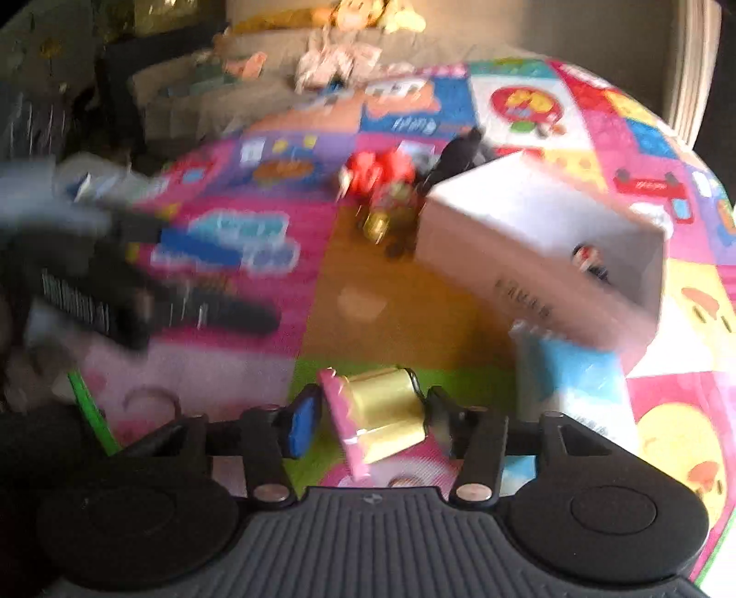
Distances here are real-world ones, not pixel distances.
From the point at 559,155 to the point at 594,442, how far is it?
1.678 ft

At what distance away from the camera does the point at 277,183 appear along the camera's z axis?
0.386m

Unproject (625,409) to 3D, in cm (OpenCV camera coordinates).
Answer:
(14.5, 5.6, 15.0)

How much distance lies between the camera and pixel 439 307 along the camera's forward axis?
255 mm

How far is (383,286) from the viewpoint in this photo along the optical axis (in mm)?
269

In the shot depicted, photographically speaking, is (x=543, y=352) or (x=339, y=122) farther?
(x=339, y=122)

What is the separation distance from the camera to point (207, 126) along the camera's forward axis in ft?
3.718

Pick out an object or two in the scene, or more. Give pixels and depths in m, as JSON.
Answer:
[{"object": "blue tissue pack", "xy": [571, 382], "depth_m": 0.160}, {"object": "open white box", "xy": [528, 275], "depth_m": 0.214}]

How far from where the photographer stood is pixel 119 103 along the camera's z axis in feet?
4.468

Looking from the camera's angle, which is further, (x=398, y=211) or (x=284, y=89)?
(x=284, y=89)

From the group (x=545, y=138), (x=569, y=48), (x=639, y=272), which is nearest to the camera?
(x=639, y=272)

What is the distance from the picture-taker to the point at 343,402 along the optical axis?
117 millimetres

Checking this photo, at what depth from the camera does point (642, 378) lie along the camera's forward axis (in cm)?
21.2

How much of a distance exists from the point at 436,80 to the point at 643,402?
59.4 centimetres

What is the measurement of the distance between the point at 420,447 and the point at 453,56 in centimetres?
134.8

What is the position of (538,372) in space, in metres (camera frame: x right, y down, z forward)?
(0.095, 0.035, 0.176)

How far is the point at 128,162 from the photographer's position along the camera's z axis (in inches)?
55.83

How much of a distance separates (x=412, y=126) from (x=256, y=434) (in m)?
0.513
